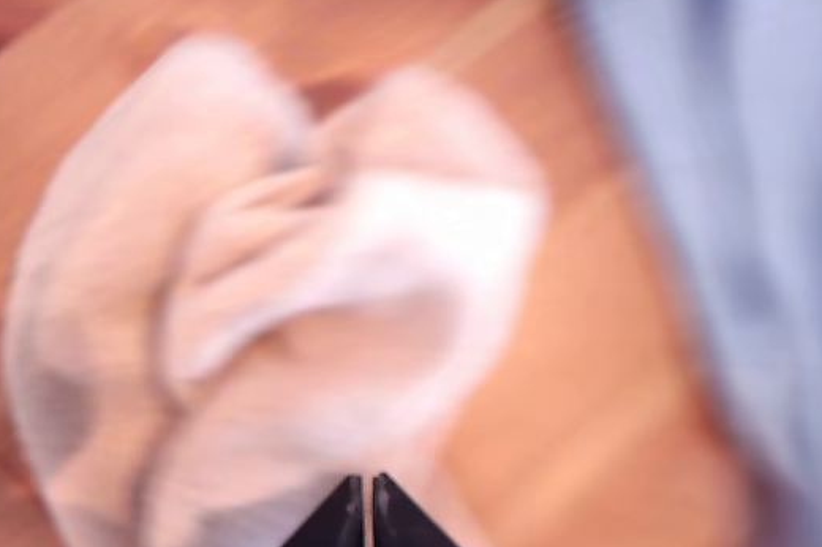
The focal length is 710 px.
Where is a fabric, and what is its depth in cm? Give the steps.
Pixel: (264, 298)
Opposite edges: (6, 319), (492, 363)
Size in the image = sqrt((492 - 6)**2 + (363 - 319)**2) = 488 px
Real size ~ 9.3 cm
Depth = focal length * real size / size in the image = 710 * 9.3 / 488 = 13.5 cm
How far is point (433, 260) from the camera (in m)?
0.132
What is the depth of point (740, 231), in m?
0.157
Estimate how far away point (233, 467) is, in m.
0.131
